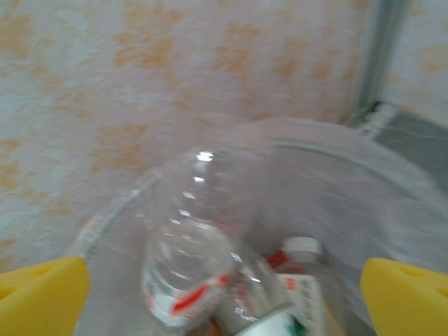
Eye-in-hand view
What lateral offset do the fingertips have to make up to be aligned with the bottle at (299, 255)?
(A) left 9.0 centimetres (B) right 9.0 centimetres
Answer: B
